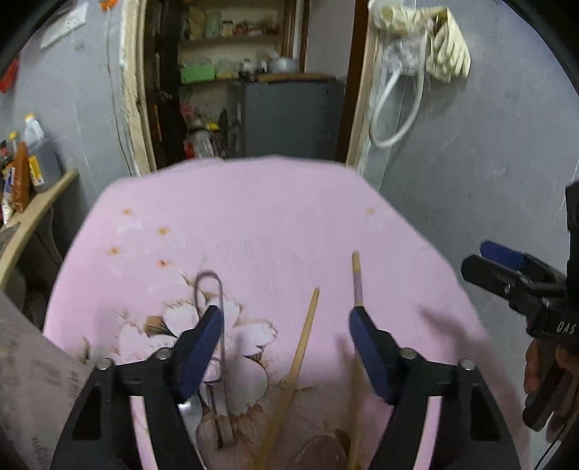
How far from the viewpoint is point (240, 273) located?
7.96 inches

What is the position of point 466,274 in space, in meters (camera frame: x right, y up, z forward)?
(0.117, -0.014, 0.110)

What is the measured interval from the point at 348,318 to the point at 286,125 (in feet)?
3.130

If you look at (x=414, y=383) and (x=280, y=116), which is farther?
(x=280, y=116)

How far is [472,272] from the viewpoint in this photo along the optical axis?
0.106 m

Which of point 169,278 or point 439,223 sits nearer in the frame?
point 169,278

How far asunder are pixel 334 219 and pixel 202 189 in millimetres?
180

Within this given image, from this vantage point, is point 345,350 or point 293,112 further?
point 293,112

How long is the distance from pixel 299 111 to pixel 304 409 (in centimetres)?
105.1

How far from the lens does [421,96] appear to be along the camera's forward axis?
0.433m

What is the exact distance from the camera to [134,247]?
0.206m

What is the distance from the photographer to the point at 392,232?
0.266 m

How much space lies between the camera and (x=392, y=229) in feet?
0.890

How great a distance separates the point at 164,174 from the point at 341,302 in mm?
318

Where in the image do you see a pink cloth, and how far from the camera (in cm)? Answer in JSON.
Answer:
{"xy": [261, 224], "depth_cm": 25.0}

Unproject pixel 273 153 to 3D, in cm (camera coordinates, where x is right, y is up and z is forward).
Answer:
(-6.2, 46.5, 97.5)

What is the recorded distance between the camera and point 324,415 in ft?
0.400

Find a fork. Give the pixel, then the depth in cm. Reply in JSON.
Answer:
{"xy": [192, 409], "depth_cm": 11.6}

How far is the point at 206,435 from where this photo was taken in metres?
0.104

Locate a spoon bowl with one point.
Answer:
(318,452)
